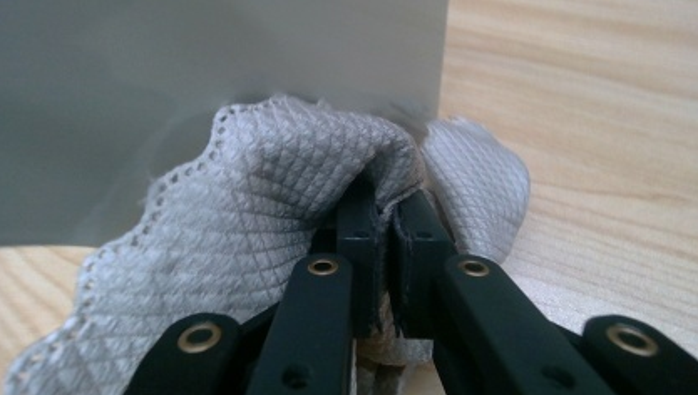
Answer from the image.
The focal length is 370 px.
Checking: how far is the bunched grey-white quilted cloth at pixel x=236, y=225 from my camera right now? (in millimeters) Roughly 88 mm from the viewpoint.
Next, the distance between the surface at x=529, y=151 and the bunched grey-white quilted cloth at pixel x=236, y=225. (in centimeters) Roughly 12.5 cm in a straight line.
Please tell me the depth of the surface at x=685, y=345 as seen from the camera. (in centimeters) Approximately 10.9 cm.
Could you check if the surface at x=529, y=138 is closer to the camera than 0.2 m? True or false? True
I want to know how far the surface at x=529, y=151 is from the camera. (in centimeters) Roughly 15.3 cm from the viewpoint.
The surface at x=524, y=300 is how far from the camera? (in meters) Roughly 0.062 m.
